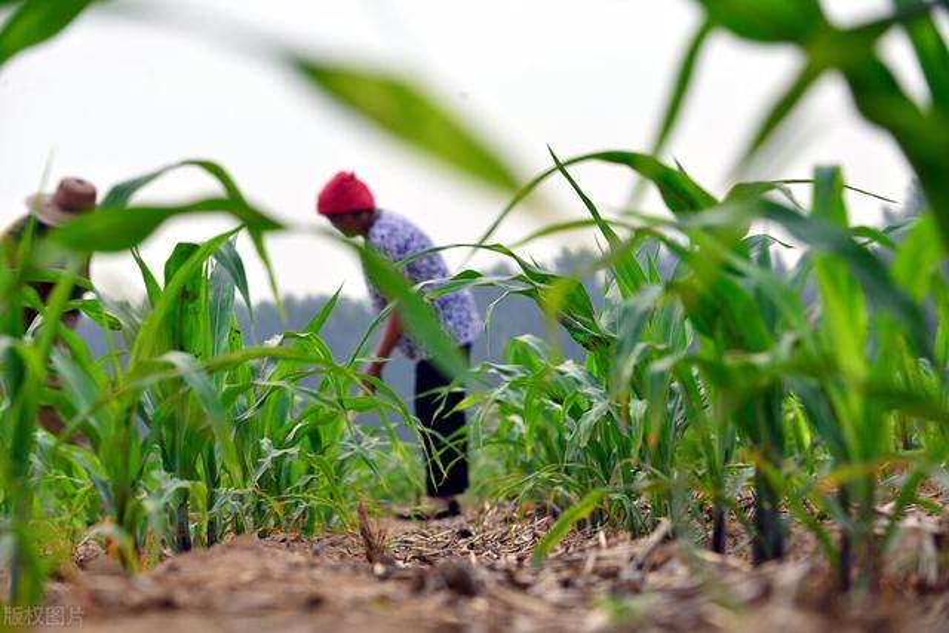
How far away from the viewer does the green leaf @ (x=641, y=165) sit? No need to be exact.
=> 3.2 m
